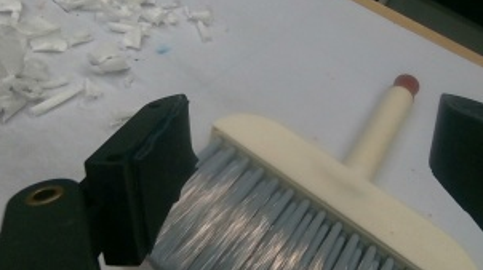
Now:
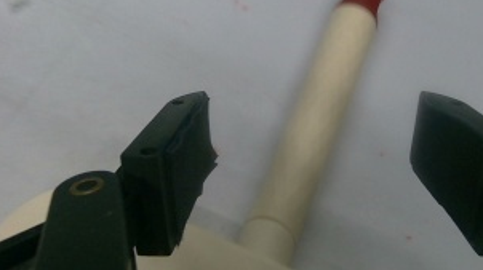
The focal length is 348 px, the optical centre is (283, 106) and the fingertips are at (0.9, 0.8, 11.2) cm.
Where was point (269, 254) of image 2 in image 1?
[360, 178]
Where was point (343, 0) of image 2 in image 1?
[394, 85]
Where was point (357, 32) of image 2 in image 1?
[404, 100]
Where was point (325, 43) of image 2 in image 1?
[384, 102]
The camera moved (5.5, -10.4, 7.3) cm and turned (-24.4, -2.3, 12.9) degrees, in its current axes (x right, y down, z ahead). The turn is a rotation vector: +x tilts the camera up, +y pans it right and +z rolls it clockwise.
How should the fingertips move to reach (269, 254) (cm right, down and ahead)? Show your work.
In image 1: (360, 178)
Lens distortion: small
Corrected for the turn = (360, 178) rotated by (24.4, 2.3, -12.9) degrees = (374, 7)
Disparity in y = 7 - 254 = -247 px
Pixels from centre = 7 - 106 = -99 px
Depth = (focal length · move down - pixels from centre · move ahead) / disparity = (348 · (-10.4) - (-99) · 7.3) / (-247) = (-3619.2 - (-722.7)) / (-247) = -2896.5 / (-247) = 11.7 cm
Right of the camera = (x - centre x) · depth / focal length = (269 - 283) · 11.7 / 348 = -0.5 cm
Down from the camera = (y - centre y) · depth / focal length = (254 - 106) · 11.7 / 348 = 5.0 cm
Offset = (right, down, depth) - fingertips = (-0.5, 5.0, 11.7) - (0.9, 0.8, 11.2) = (-1.4, 4.2, 0.5) cm
Between the fingers? no
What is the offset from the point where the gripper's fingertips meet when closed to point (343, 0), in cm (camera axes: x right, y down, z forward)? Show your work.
In image 1: (394, 85)
Lens distortion: small
Corrected for the turn = (394, 85) rotated by (24.4, 2.3, -12.9) degrees = (400, -110)
Disparity in y = -110 - 0 = -110 px
Pixels from centre = -110 - 106 = -216 px
Depth = (focal length · move down - pixels from centre · move ahead) / disparity = (348 · (-10.4) - (-216) · 7.3) / (-110) = (-3619.2 - (-1576.8)) / (-110) = -2042.4 / (-110) = 18.6 cm
Right of the camera = (x - centre x) · depth / focal length = (343 - 283) · 18.6 / 348 = 3.2 cm
Down from the camera = (y - centre y) · depth / focal length = (0 - 106) · 18.6 / 348 = -5.7 cm
Offset = (right, down, depth) - fingertips = (3.2, -5.7, 18.6) - (0.9, 0.8, 11.2) = (2.3, -6.5, 7.4) cm
Between the fingers? no
